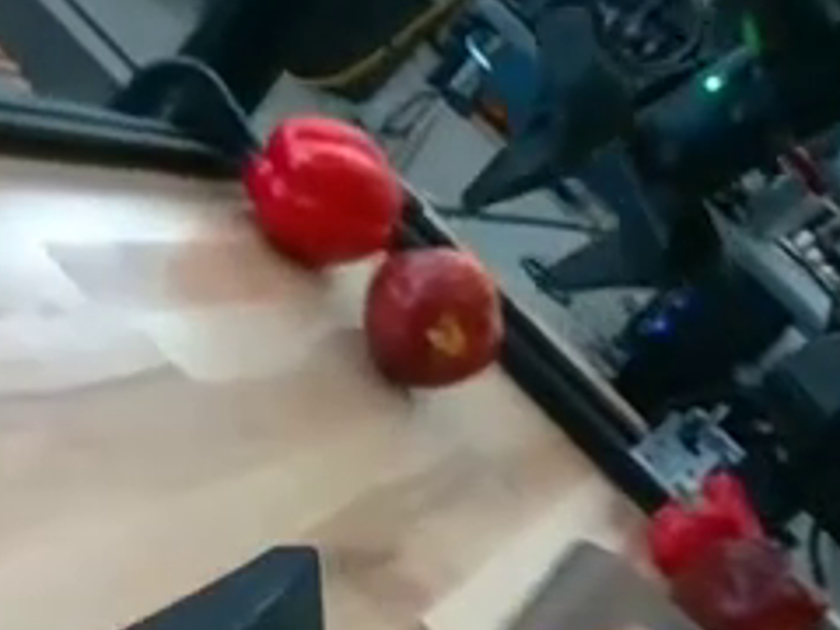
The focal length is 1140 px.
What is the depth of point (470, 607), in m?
0.497
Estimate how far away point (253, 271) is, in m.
0.597
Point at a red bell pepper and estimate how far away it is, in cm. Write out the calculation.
Pixel: (327, 190)
Edge pixels: (263, 233), (379, 155)
Size in pixels = sqrt((379 - 263)^2 + (233 - 155)^2) = 140 px
Actual size: about 7.9 cm
Depth = focal length * actual size / size in pixels = 1140 * 7.9 / 140 = 64.3 cm
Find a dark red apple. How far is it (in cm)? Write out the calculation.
Pixel: (435, 299)
Edge pixels: (434, 250), (434, 386)
Size in pixels = 386 - 250 = 136 px
Actual size: about 7.3 cm
Depth = focal length * actual size / size in pixels = 1140 * 7.3 / 136 = 61.2 cm
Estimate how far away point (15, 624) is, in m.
0.308
